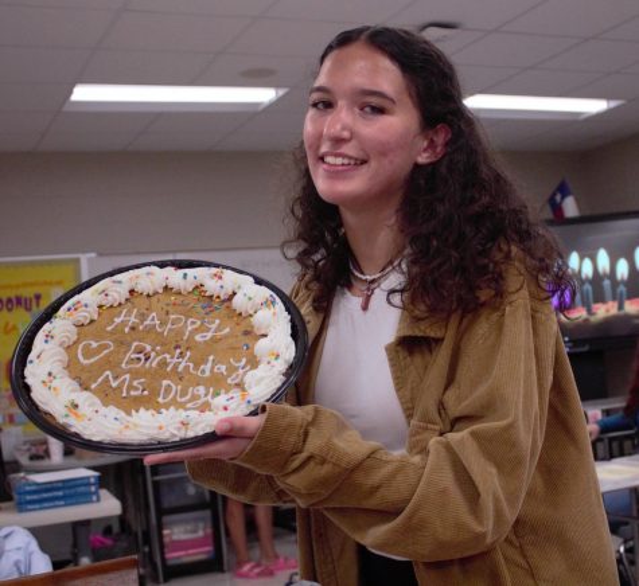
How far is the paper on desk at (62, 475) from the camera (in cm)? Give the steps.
Edge pixels: (25, 479), (97, 472)
True size ≈ 29.8 cm
Size in the image = √((97 − 25)² + (479 − 472)²) = 72 px
Focal length ≈ 920 px
Depth = focal length × true size ÷ size in the image = 920 × 29.8 ÷ 72 = 380.8 cm
